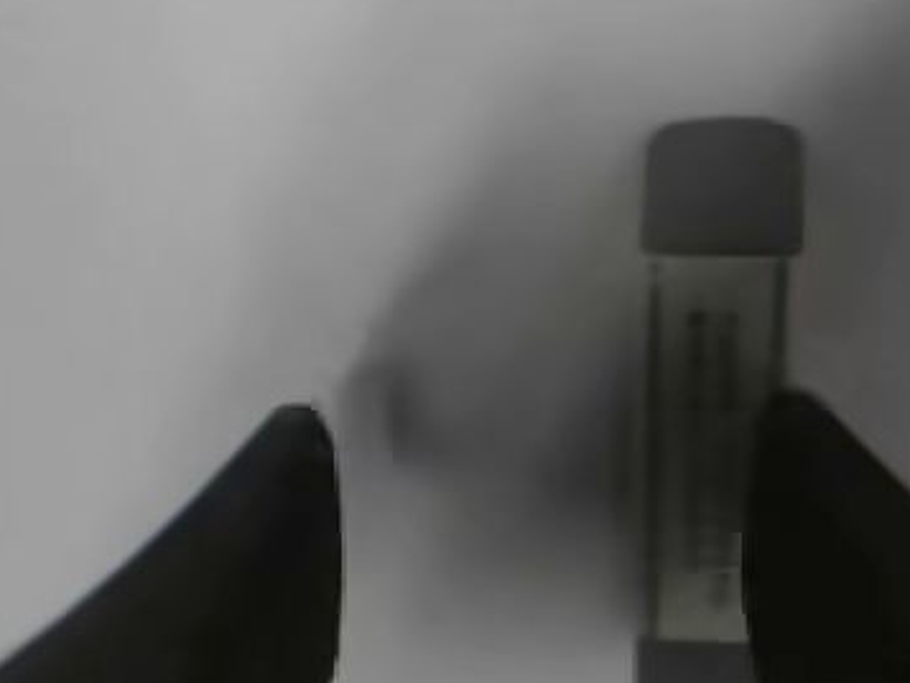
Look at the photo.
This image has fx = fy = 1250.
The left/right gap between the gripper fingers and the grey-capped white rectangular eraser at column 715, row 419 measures 1.5 cm right.
